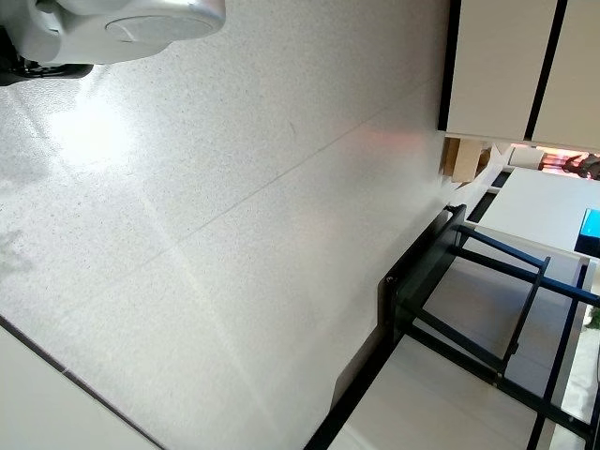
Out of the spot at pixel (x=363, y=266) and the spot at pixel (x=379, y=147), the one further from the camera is the spot at pixel (x=363, y=266).
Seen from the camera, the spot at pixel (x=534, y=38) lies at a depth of 79.1 cm.
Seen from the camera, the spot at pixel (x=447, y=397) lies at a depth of 103.3 cm.
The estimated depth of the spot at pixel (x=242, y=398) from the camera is 75.4 cm.
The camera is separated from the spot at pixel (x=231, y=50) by 49.6 cm.
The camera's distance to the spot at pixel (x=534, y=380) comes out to 99.4 cm.
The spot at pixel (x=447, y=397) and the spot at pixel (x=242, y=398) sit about 79.7 cm from each other.
